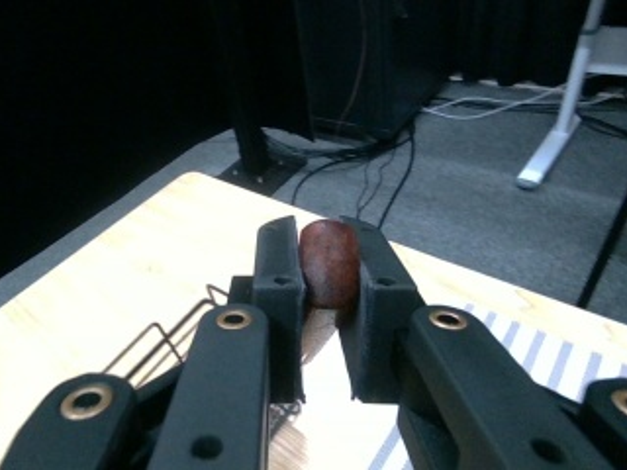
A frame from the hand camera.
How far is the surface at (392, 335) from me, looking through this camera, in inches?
3.1 inches.
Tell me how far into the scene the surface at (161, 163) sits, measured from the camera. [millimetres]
1586 millimetres.
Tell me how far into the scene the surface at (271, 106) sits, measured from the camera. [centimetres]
151.9 centimetres.
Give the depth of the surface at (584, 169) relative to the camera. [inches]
61.1 inches.
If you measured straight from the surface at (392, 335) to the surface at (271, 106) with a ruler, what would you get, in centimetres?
152.6 centimetres.
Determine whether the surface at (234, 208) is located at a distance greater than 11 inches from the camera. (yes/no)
Yes.
